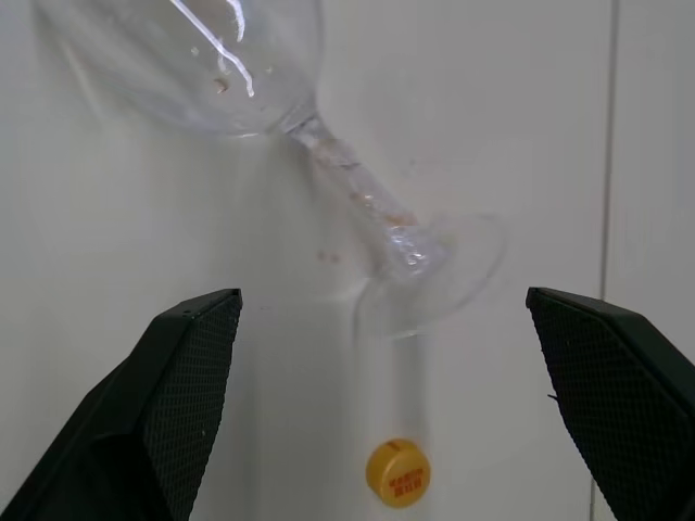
The camera is separated from the spot at pixel [30, 88] by 5.3 inches.
The distance between the lens and the spot at pixel [569, 398] is 3.3 inches.
In camera coordinates, the spot at pixel [79, 68] has a depth of 5.5 inches.
As the crow flies, the spot at pixel [79, 78] to the spot at pixel [354, 318] is 5.5 inches.
In this image, the depth of the spot at pixel [354, 318] is roughly 7.7 inches.
Between the spot at pixel [591, 175] and the spot at pixel [593, 462], the more distant from the lens is the spot at pixel [591, 175].
Relative to the camera, the spot at pixel [79, 78] sits at a depth of 5.5 inches.
Measured point to point, the spot at pixel [593, 462] and the spot at pixel [30, 88] are 7.1 inches apart.
